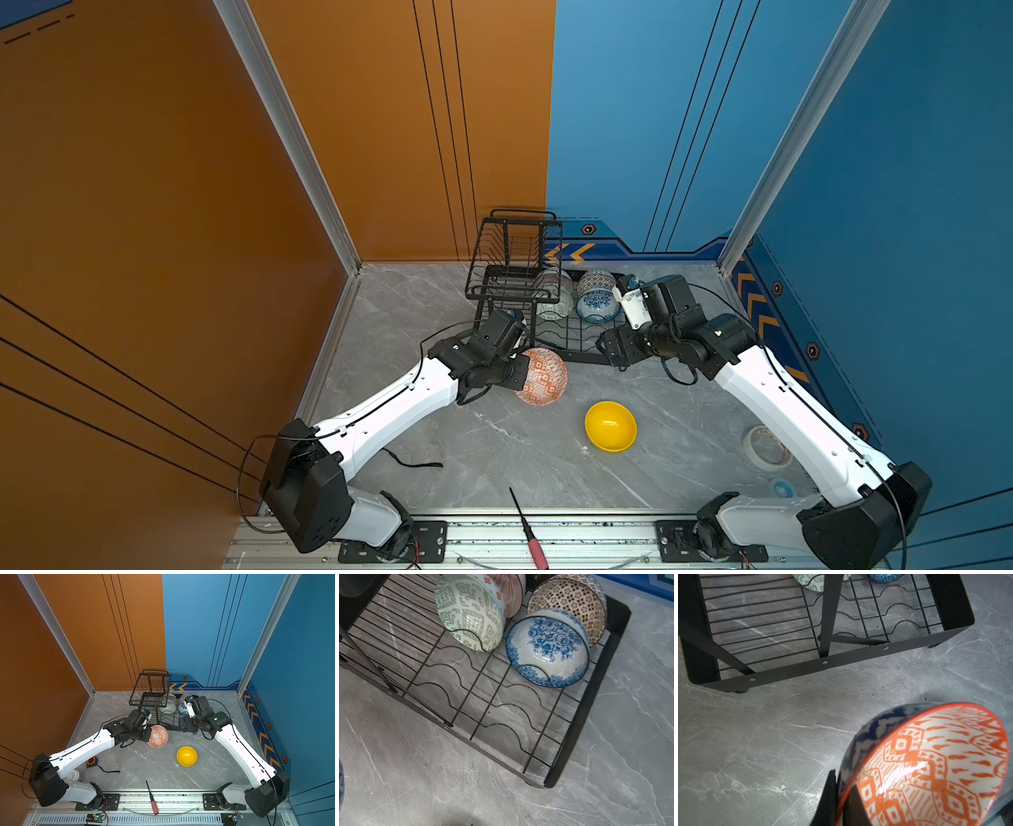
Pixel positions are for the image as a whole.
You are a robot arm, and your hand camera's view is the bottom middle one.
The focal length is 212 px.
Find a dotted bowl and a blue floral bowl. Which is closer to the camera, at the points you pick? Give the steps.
Dotted bowl: pixel (570, 597), depth ≈ 28.0 cm
Blue floral bowl: pixel (547, 646), depth ≈ 33.4 cm
Depths: 28.0 < 33.4
Closer to the camera: dotted bowl
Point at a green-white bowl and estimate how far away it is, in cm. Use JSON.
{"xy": [469, 610], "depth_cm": 35.5}
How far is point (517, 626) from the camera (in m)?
0.288
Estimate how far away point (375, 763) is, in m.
0.336
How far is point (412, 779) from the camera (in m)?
0.329
